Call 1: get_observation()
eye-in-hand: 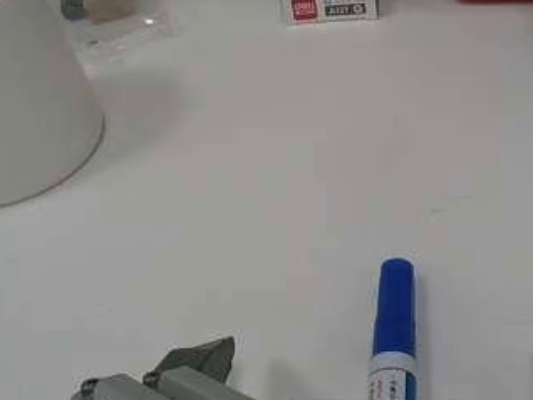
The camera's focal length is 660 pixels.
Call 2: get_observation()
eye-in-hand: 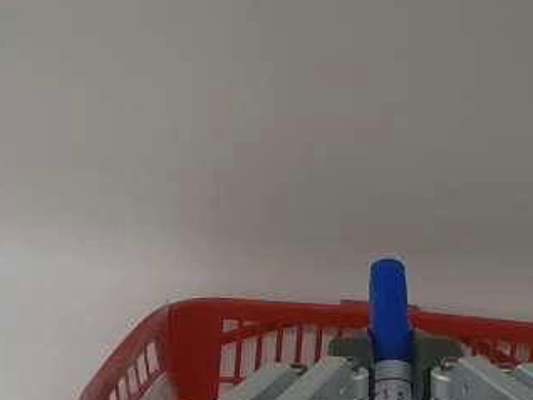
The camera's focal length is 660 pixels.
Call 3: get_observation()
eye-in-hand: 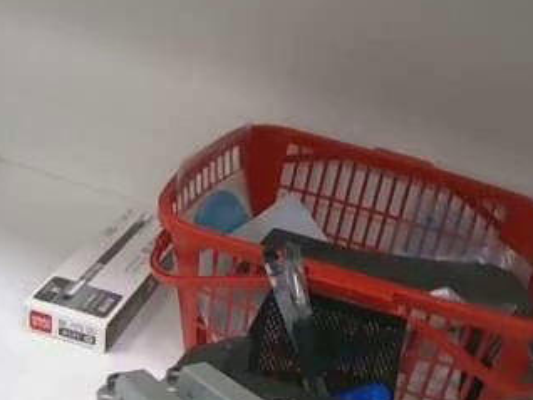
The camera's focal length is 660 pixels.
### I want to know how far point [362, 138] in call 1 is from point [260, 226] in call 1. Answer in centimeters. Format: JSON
{"answer_cm": 7.2}

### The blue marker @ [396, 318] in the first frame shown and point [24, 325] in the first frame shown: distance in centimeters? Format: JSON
{"answer_cm": 14.7}

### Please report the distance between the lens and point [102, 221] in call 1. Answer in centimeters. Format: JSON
{"answer_cm": 30.7}

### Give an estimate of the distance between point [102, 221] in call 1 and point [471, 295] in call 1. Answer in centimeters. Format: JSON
{"answer_cm": 16.6}

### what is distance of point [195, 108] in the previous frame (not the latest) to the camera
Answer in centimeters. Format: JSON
{"answer_cm": 35.6}

